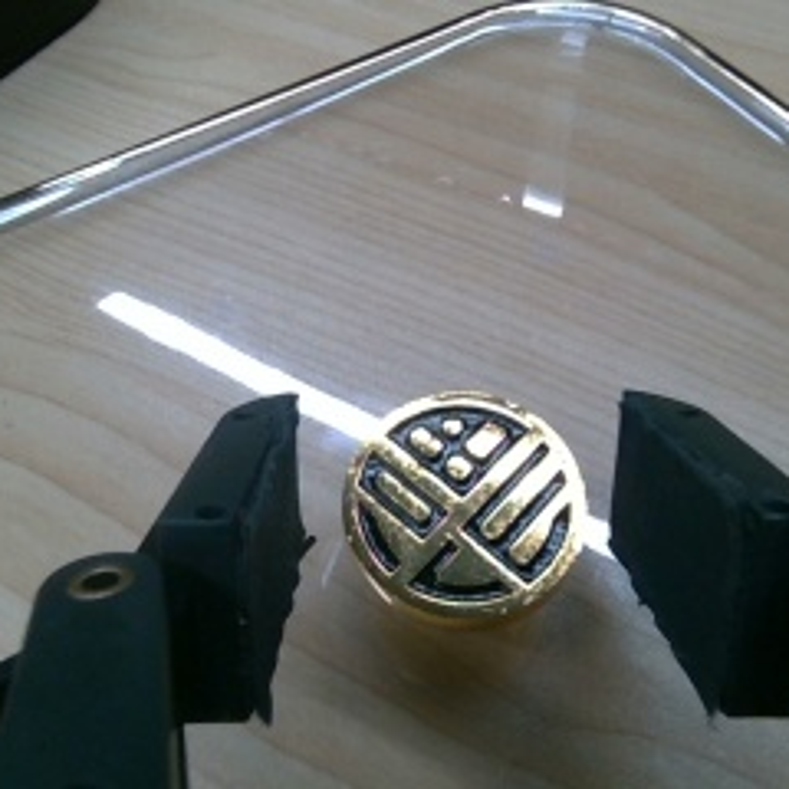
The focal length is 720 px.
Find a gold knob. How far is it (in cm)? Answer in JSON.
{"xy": [461, 511], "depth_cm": 9.3}
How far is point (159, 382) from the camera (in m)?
0.144
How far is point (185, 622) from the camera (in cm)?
7.0
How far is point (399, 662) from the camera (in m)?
0.114
